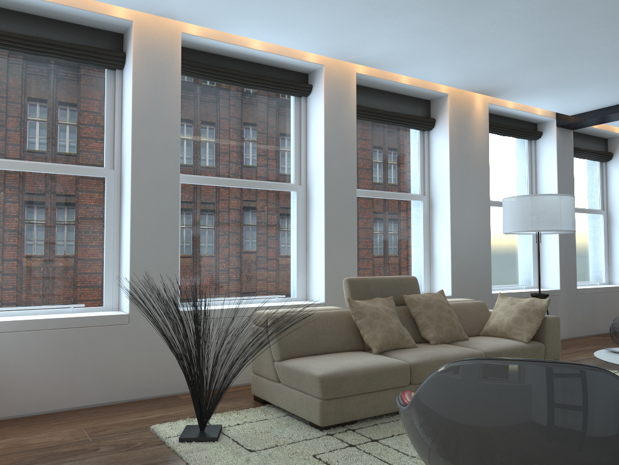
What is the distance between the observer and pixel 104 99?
4.50m

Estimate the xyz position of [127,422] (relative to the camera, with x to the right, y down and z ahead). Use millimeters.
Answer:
(-1229, 1282, 3614)

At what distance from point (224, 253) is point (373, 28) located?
2364 mm

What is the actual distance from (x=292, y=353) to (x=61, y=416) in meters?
1.68

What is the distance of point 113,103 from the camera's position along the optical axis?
4.53 m

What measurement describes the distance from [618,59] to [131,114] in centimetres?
452

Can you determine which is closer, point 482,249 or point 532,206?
point 532,206

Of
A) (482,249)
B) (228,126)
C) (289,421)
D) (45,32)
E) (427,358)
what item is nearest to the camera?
(289,421)

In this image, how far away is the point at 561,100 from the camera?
646 centimetres

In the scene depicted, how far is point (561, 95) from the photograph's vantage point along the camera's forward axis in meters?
6.29

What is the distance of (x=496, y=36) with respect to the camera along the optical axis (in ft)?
15.1

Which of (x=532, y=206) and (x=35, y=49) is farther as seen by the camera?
(x=532, y=206)

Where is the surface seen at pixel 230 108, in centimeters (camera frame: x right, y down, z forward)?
(-76, -118, 512)

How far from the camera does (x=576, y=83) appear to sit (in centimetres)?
585

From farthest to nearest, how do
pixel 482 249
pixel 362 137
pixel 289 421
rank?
pixel 482 249
pixel 362 137
pixel 289 421

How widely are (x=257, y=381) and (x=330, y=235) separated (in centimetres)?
171

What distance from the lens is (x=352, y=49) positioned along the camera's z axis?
192 inches

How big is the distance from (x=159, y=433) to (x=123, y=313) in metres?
1.16

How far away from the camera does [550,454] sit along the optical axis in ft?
4.63

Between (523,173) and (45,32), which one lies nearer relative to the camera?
(45,32)

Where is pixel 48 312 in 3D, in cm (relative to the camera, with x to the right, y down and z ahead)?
(-203, 62, 417)

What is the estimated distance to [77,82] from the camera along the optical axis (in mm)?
4390

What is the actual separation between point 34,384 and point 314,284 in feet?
8.46
